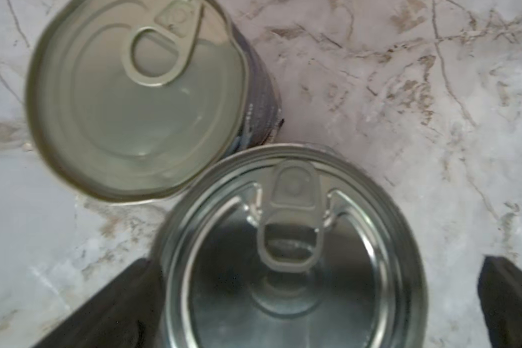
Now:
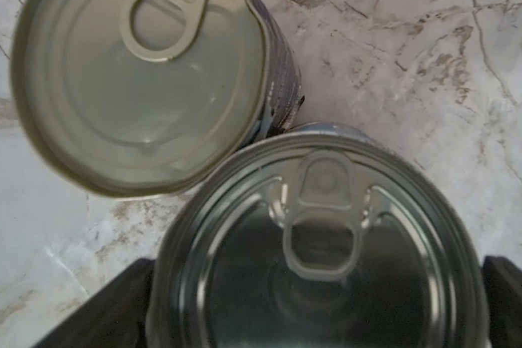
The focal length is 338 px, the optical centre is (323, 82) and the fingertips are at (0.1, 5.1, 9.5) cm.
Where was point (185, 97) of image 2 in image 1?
[176, 116]
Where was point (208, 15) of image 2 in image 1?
[197, 47]
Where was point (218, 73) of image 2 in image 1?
[205, 96]
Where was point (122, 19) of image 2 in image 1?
[124, 50]
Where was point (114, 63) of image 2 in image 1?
[115, 88]
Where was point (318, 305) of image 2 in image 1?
[286, 296]
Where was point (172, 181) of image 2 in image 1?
[163, 188]
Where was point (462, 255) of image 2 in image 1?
[407, 249]
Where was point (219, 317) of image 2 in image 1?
[201, 307]
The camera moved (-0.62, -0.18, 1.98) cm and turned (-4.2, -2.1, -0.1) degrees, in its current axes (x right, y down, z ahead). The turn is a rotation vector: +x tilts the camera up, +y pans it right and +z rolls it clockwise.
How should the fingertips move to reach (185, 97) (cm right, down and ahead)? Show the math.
Match in image 1: (176, 116)
Lens distortion: small
Without the rotation = (176, 116) rotated by (4.2, 2.1, 0.1) degrees = (191, 91)
Parallax in x = 191 − 185 = 6 px, too small to triangulate
Depth ≈ 9.5 cm
Right of the camera = (x − centre x) × depth ÷ focal length = (185 − 323) × 9.5 ÷ 338 = -3.9 cm
Down from the camera = (y − centre y) × depth ÷ focal length = (97 − 82) × 9.5 ÷ 338 = 0.4 cm
Offset = (right, down, depth) − fingertips = (-3.9, 0.4, 9.5) − (0.1, 5.1, 9.5) = (-4.0, -4.7, 0.0) cm
Between the fingers? no
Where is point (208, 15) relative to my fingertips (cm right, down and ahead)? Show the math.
Match in image 1: (197, 47)
Lens distortion: small
Without the rotation = (197, 47) rotated by (4.2, 2.1, 0.1) degrees = (210, 22)
Parallax in y = 22 − 15 = 7 px, too small to triangulate
Depth ≈ 9.7 cm
Right of the camera = (x − centre x) × depth ÷ focal length = (208 − 323) × 9.7 ÷ 338 = -3.3 cm
Down from the camera = (y − centre y) × depth ÷ focal length = (15 − 82) × 9.7 ÷ 338 = -1.9 cm
Offset = (right, down, depth) − fingertips = (-3.3, -1.9, 9.7) − (0.1, 5.1, 9.5) = (-3.4, -7.0, 0.2) cm
Between the fingers? no
